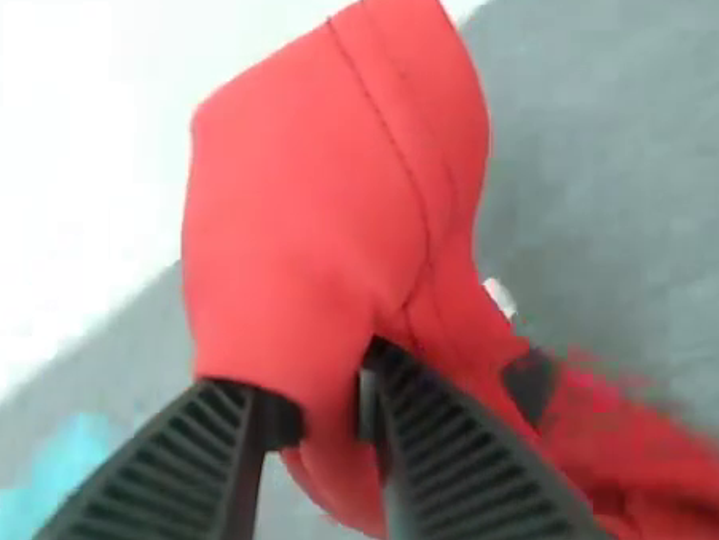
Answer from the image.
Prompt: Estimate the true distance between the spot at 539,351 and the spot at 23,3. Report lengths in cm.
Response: ~34.7 cm

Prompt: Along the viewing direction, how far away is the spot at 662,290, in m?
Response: ~0.336 m

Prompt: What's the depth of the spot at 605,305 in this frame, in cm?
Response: ~33.8 cm

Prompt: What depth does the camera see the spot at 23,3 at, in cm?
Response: ~41.5 cm

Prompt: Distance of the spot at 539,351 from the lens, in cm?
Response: ~33.7 cm

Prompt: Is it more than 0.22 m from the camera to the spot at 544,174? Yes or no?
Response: Yes

